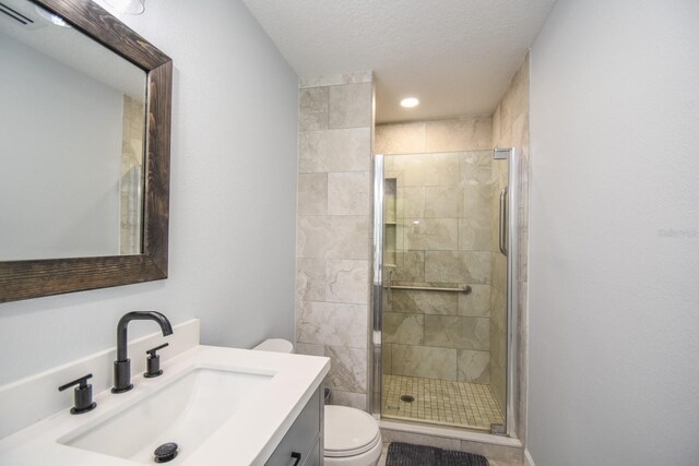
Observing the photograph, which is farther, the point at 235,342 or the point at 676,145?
the point at 235,342

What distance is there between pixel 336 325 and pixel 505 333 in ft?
3.63

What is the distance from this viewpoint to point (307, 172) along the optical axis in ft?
7.10

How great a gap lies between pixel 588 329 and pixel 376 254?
125 cm

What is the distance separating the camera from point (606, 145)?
104 centimetres

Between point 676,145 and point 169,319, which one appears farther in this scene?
point 169,319

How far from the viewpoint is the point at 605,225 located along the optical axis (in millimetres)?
1038

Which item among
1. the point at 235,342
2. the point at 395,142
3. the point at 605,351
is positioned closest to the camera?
the point at 605,351

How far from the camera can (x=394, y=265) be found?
2256mm

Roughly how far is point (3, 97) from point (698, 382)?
1.65 meters

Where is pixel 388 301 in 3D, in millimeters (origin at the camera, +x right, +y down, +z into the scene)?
(284, 504, 2240)

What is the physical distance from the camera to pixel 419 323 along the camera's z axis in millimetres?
2404

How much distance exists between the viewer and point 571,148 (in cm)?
129

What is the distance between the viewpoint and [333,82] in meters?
2.12

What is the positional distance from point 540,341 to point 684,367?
36.5 inches

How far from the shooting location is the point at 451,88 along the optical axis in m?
2.33

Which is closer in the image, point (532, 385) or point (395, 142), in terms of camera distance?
point (532, 385)

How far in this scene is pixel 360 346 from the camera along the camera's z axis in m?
2.06

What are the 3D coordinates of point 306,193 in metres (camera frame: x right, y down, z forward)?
(-0.31, -0.28, 2.16)

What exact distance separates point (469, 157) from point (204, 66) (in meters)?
1.72

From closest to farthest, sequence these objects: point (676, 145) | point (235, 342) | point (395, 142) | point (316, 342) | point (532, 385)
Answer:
1. point (676, 145)
2. point (235, 342)
3. point (532, 385)
4. point (316, 342)
5. point (395, 142)

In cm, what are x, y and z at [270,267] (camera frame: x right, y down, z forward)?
(-46, 21, 180)

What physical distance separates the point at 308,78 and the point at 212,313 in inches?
67.5
